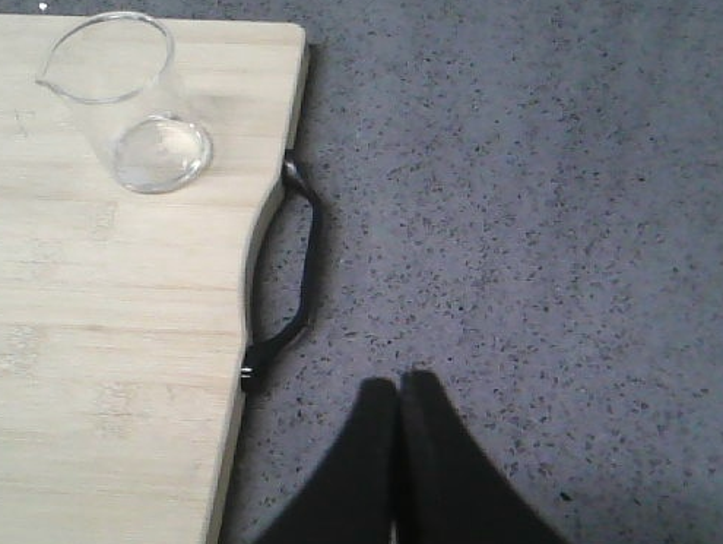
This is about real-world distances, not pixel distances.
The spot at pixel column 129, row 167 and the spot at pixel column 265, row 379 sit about 10.6 cm from each other.
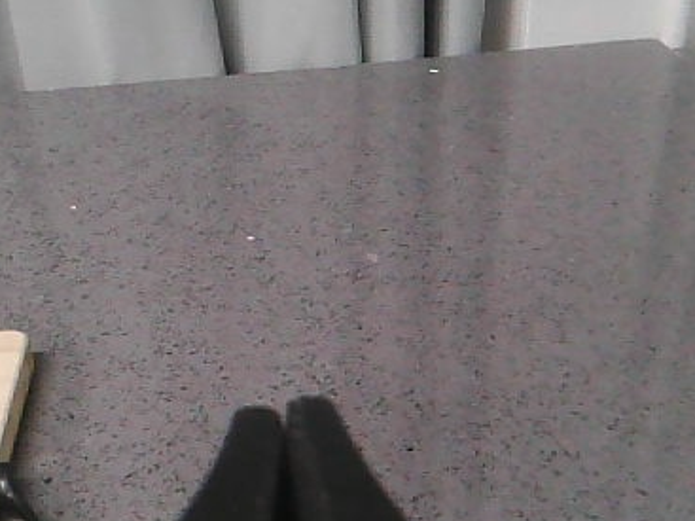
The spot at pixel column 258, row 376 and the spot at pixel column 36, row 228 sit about 19.5 cm from each other.
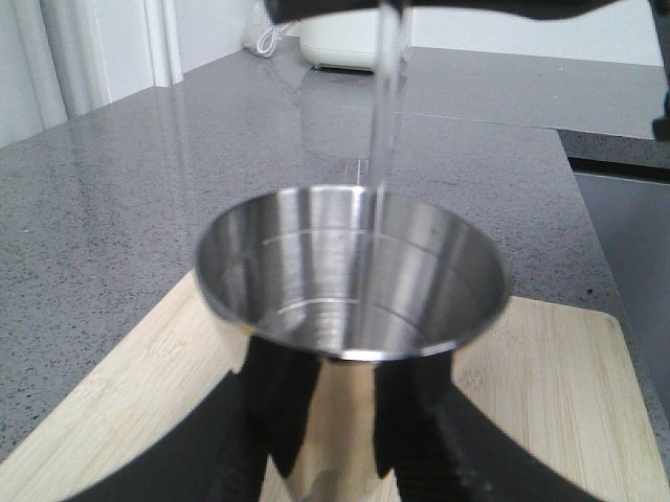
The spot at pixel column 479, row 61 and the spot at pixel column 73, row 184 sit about 92.6 cm from each other.
